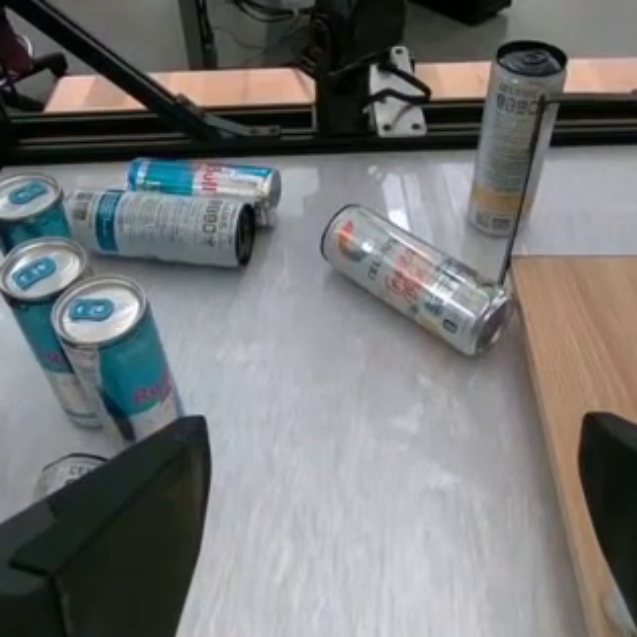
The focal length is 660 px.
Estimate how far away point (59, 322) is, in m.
0.359
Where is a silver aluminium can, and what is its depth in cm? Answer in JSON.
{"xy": [148, 225], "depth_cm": 54.2}
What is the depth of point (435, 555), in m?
0.406
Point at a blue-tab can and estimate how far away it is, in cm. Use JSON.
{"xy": [45, 265], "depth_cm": 38.6}
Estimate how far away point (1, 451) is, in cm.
46.1
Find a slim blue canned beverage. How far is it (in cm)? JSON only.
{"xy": [104, 324], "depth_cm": 35.8}
